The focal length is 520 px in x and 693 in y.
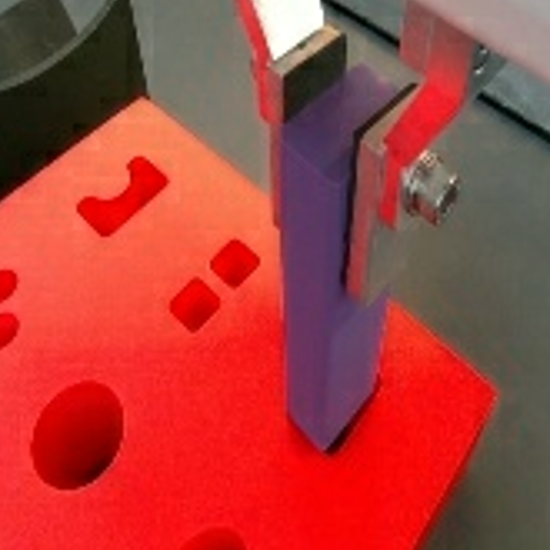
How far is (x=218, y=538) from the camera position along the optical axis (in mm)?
184

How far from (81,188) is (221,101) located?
0.14 meters

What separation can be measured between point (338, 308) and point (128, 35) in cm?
25.4

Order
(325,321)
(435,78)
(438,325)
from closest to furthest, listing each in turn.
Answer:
(435,78)
(325,321)
(438,325)

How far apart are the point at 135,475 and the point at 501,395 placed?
18.1 cm

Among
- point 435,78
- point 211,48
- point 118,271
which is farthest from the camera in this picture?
point 211,48

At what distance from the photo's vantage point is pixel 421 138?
0.10m

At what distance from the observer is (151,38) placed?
0.43 metres

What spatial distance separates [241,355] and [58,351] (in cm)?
7.6

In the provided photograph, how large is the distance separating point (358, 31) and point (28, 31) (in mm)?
244

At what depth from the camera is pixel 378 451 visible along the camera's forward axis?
0.19 m

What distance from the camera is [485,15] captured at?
74mm

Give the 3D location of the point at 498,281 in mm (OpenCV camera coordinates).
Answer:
(129, 3, 296)

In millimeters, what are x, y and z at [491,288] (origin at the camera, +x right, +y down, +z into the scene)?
(124, 6, 293)

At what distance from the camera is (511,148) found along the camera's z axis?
1.160 ft

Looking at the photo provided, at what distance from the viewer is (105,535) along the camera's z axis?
0.18 meters

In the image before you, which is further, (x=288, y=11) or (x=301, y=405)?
(x=301, y=405)

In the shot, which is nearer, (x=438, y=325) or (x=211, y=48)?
(x=438, y=325)

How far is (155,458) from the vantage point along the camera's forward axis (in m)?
0.19

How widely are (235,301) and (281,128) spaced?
10.7 centimetres

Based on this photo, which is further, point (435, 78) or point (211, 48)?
point (211, 48)

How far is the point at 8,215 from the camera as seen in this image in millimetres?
262

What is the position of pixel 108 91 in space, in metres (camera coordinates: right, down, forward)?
(-0.106, -0.087, 0.350)
